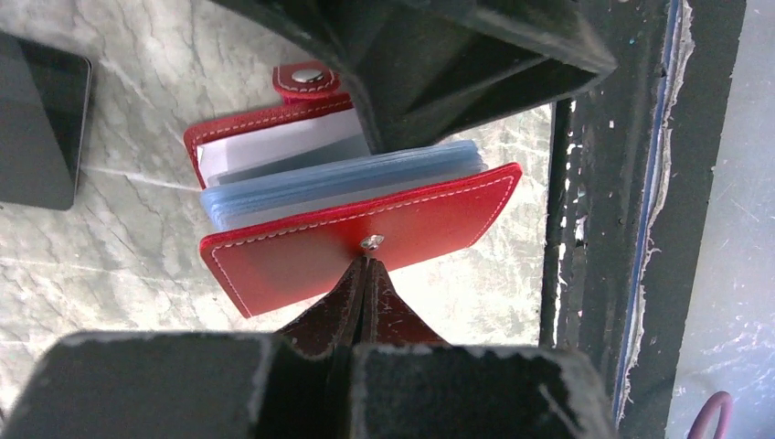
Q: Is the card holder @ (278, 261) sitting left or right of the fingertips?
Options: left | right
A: left
